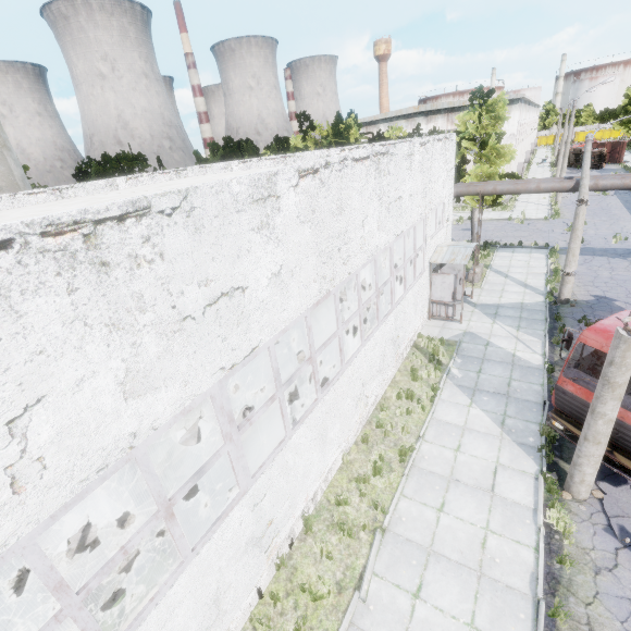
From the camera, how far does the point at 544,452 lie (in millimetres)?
9467

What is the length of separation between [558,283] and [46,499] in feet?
73.3

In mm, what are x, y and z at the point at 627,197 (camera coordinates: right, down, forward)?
(30328, -11512, 34011)

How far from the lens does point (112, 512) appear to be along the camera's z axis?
9.38 m

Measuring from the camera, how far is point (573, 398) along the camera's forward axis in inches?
326

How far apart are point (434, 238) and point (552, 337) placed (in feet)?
20.6

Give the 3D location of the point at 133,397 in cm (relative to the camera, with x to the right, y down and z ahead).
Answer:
(-221, 99, 421)

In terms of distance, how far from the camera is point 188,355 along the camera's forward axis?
4839mm

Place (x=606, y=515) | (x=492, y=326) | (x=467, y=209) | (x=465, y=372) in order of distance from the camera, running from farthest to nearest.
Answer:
(x=467, y=209) → (x=492, y=326) → (x=465, y=372) → (x=606, y=515)

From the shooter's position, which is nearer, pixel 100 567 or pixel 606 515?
pixel 100 567

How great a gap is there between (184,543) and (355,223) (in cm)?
737

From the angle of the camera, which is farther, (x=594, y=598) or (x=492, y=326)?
(x=492, y=326)

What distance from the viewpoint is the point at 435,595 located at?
22.9ft

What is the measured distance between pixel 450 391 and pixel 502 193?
1145cm

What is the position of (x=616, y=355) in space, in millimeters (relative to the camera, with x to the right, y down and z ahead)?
(5458, 715, 6378)

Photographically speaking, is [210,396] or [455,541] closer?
[210,396]

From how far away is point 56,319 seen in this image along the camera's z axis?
3.39m

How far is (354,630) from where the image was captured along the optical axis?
6653 mm

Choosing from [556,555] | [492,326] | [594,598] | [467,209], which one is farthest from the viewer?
[467,209]

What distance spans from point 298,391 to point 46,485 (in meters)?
9.85

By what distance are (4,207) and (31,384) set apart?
63.3 ft

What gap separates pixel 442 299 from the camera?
16.6 m

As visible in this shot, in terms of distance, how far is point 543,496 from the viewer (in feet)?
27.9
